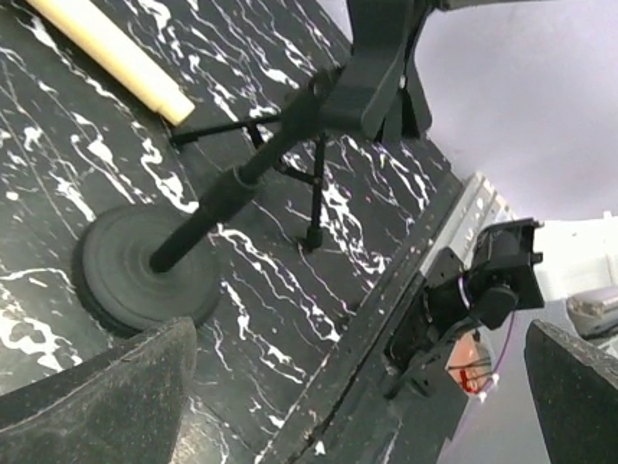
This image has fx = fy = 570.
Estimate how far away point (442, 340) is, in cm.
60.3
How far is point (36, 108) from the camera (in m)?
0.42
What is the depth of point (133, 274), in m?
0.42
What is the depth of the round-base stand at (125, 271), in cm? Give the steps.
Physical size ≈ 11.2 cm
Endpoints: (72, 279), (214, 258)
Apparent size = √((214 − 72)² + (279 − 258)²) = 144 px
Distance from the camera = focal length × physical size ÷ apparent size = 570 × 11.2 ÷ 144 = 44.3 cm
